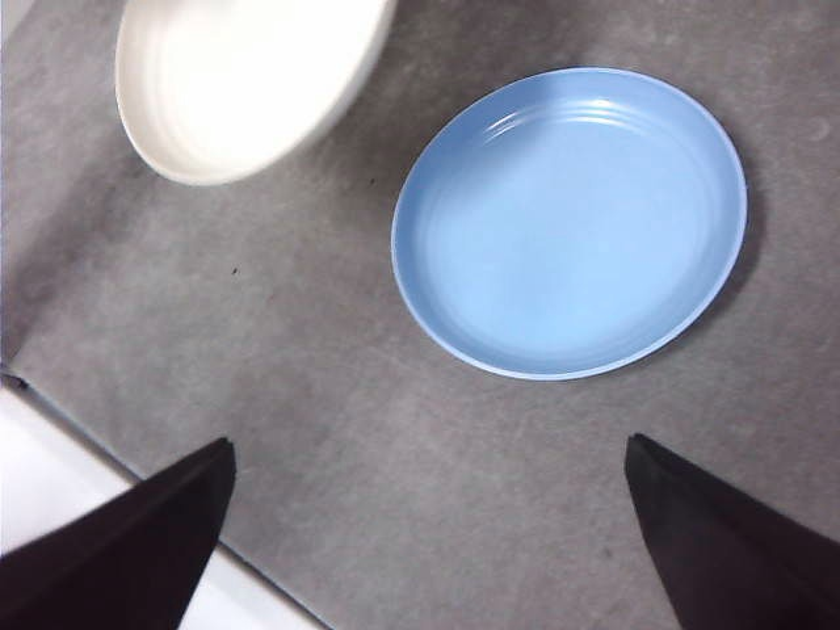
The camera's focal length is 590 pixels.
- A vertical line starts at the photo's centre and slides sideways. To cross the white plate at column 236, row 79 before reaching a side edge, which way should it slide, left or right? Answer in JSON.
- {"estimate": "left"}
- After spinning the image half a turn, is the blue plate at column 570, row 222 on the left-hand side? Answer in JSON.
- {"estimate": "yes"}
